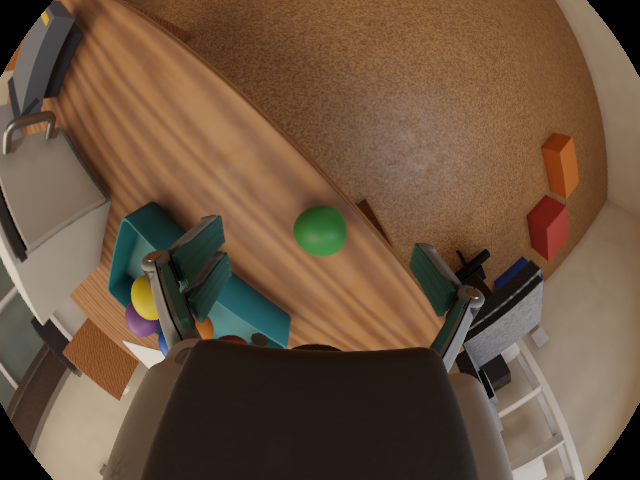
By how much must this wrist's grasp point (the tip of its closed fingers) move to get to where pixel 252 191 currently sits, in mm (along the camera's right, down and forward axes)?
(-60, -50, 51)

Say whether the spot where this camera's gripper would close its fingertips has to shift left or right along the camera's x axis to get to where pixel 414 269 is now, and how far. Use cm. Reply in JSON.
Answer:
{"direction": "right", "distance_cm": 6.0}

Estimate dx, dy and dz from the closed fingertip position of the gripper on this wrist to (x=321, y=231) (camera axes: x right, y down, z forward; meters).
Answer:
(0.001, -0.013, 0.024)

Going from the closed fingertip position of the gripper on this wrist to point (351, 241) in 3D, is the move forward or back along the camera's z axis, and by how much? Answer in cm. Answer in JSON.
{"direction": "forward", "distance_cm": 7.3}

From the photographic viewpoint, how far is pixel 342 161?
2.967ft

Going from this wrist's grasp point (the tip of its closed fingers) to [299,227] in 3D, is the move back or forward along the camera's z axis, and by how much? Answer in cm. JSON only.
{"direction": "forward", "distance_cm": 2.9}

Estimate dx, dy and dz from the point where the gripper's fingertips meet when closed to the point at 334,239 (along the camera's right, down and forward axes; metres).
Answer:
(0.011, -0.007, 0.027)

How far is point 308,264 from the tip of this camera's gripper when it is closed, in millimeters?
89

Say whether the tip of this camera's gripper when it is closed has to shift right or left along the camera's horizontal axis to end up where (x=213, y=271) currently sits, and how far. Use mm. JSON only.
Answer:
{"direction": "left", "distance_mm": 62}

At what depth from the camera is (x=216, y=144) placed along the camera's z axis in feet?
0.532

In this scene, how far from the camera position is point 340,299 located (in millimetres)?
242

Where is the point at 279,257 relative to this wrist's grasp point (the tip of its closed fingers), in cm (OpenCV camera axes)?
(-4.1, 1.1, 8.3)

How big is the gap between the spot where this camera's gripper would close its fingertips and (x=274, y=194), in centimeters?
8.1

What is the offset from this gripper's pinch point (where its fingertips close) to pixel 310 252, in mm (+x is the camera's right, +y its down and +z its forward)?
(-7, 3, 40)

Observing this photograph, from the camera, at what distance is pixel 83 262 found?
0.575 ft

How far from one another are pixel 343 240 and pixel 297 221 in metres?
0.039

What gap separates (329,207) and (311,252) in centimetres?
3.9

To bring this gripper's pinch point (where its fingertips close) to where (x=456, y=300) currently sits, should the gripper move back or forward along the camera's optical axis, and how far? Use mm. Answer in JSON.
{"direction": "back", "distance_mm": 47}

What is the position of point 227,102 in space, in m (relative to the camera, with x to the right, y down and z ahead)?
(-0.078, -0.116, 0.145)

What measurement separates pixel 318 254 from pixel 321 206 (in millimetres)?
38
